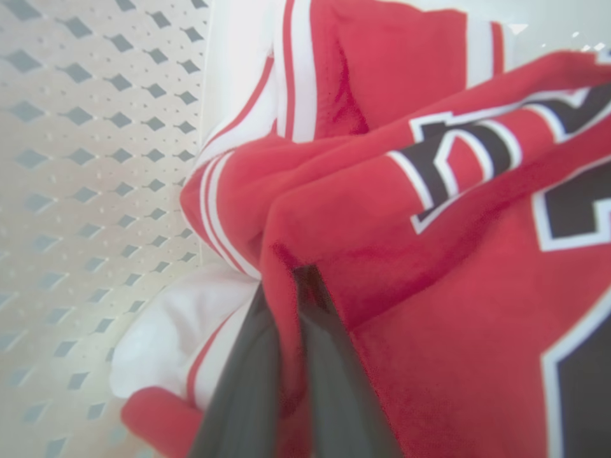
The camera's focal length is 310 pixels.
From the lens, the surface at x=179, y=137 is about seventeen centimetres away.
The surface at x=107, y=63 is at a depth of twelve centimetres.
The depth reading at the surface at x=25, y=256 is ten centimetres.
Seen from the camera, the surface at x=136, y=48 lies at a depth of thirteen centimetres.
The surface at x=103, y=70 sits twelve centimetres from the camera.
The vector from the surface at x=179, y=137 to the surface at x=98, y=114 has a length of five centimetres.
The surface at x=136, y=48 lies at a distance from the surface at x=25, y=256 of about ten centimetres.
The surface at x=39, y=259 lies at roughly eleven centimetres from the camera.
